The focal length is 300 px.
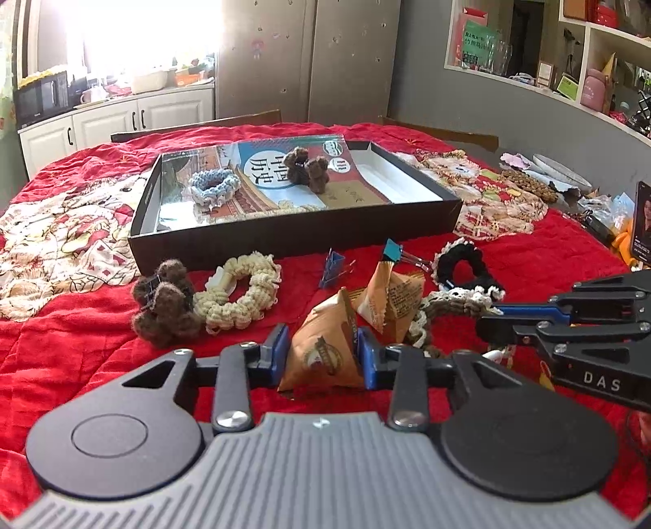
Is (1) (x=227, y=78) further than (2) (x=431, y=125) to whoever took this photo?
No

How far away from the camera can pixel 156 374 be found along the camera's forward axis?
3.15 inches

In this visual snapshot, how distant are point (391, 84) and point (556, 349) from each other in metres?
1.67

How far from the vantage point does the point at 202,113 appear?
1492 millimetres

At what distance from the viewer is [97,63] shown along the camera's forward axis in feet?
4.35

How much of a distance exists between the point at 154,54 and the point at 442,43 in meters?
1.79

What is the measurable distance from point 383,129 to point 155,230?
1.904 ft

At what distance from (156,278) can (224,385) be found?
13.1 cm

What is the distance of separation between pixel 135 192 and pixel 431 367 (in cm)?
39.0

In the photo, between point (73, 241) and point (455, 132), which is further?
point (455, 132)

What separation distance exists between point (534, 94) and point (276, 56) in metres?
1.11

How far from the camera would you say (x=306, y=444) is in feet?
0.17

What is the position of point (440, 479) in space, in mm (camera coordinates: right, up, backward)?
(21, -40, -41)

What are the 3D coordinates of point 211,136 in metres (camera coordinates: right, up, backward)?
(-0.216, 0.238, -0.528)

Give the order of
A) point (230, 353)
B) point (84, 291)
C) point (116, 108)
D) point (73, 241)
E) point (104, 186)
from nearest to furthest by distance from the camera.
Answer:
1. point (230, 353)
2. point (84, 291)
3. point (73, 241)
4. point (104, 186)
5. point (116, 108)

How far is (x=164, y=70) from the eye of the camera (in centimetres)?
137.2

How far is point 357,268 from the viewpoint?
0.826ft

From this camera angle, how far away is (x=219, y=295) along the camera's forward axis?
7.85 inches

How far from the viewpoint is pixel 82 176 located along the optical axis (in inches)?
14.89

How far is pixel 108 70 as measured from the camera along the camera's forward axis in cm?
136.5

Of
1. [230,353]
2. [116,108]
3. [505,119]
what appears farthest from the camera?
[116,108]

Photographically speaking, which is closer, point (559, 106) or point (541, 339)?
point (541, 339)

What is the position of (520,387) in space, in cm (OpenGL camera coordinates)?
(5.3, -3.5, -6.4)
